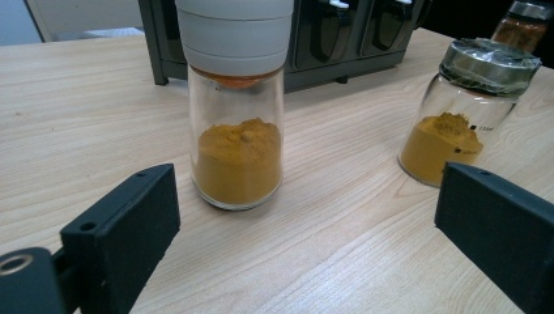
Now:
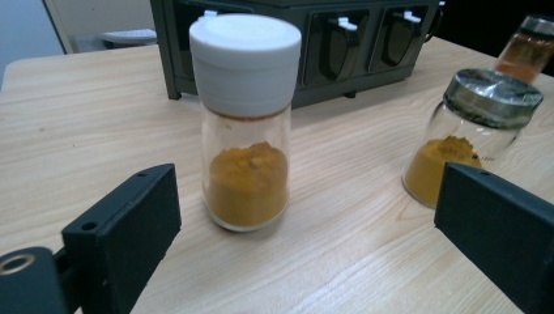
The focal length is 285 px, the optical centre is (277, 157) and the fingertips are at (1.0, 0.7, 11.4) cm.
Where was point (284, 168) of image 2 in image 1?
[277, 141]
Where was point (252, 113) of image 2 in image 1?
[243, 72]
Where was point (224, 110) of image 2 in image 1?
[212, 69]
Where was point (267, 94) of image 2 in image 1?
[259, 50]
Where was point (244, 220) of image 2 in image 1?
[237, 197]
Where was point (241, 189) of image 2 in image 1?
[232, 161]
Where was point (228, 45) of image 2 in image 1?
out of view
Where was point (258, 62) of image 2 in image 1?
[249, 10]
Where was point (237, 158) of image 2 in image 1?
[227, 133]
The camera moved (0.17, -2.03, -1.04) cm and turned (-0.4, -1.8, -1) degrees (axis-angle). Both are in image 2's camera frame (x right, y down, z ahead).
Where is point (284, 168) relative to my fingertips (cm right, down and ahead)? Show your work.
Same point in image 1: (277, 141)
Lens distortion: small
Corrected for the turn = (277, 141) rotated by (0.4, 1.8, 1) degrees = (286, 139)
Parallax in y = 139 - 168 = -29 px
Pixels from centre = 139 - 157 = -18 px
Depth = (focal length · move down - pixels from centre · move ahead) / parallax = (285 · (-2.03) - (-18) · (-1.04)) / (-29) = (-578.55 - 18.72) / (-29) = -597.27 / (-29) = 20.6 cm
Right of the camera = (x - centre x) · depth / focal length = (284 - 277) · 20.6 / 285 = 0.5 cm
Down from the camera = (y - centre y) · depth / focal length = (168 - 157) · 20.6 / 285 = 0.8 cm
From the fingertips = (right, down, depth) - fingertips = (0.5, 0.8, 20.6) - (1.0, 0.7, 11.4) = (-0.5, 0.1, 9.2) cm
Between the fingers? no
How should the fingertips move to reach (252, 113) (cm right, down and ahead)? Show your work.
Same point in image 1: (243, 72)
Lens distortion: small
Corrected for the turn = (243, 72) rotated by (0.4, 1.8, 1) degrees = (253, 70)
Parallax in y = 70 - 113 = -43 px
Pixels from centre = 70 - 157 = -87 px
Depth = (focal length · move down - pixels from centre · move ahead) / parallax = (285 · (-2.03) - (-87) · (-1.04)) / (-43) = (-578.55 - 90.48) / (-43) = -669.03 / (-43) = 15.6 cm
Right of the camera = (x - centre x) · depth / focal length = (252 - 277) · 15.6 / 285 = -1.4 cm
Down from the camera = (y - centre y) · depth / focal length = (113 - 157) · 15.6 / 285 = -2.4 cm
From the fingertips = (right, down, depth) - fingertips = (-1.4, -2.4, 15.6) - (1.0, 0.7, 11.4) = (-2.4, -3.1, 4.2) cm
Between the fingers? no
